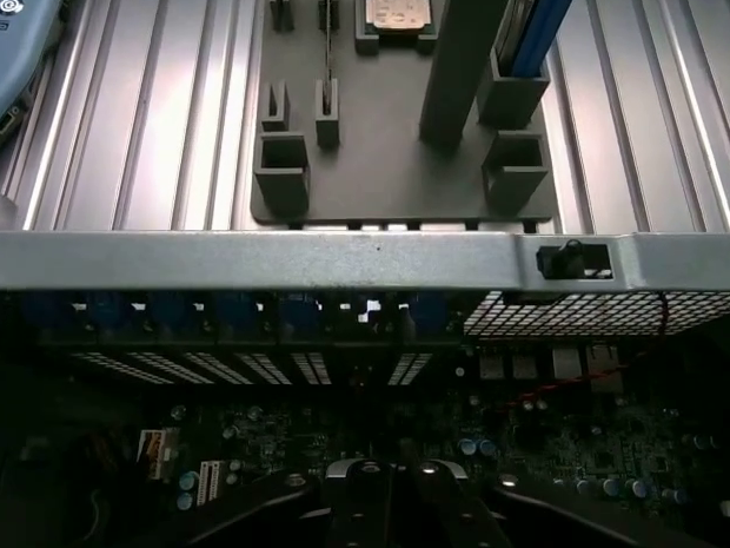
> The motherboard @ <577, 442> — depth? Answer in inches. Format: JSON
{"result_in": 9.7}
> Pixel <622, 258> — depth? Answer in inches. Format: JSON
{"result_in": 4.9}
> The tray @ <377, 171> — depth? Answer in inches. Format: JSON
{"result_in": 12.9}
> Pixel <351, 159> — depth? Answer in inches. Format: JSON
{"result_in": 13.0}
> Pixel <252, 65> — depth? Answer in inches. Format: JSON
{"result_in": 14.6}
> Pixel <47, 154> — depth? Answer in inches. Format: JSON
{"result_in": 13.1}
